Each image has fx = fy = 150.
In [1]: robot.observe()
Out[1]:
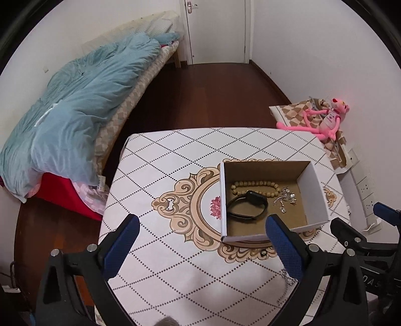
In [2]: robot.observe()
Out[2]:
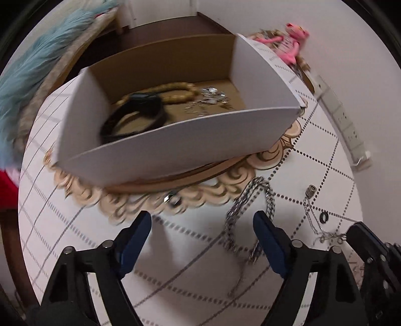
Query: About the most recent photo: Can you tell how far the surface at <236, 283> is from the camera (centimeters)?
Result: Somewhere near 10.9 centimetres.
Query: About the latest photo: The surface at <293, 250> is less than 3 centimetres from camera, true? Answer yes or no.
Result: no
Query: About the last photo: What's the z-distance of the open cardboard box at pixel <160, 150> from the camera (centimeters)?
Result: Around 9.5 centimetres.
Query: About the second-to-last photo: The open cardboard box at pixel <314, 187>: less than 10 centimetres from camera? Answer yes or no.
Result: no
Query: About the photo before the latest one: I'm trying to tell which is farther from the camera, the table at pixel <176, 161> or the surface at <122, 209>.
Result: The table at pixel <176, 161> is further.
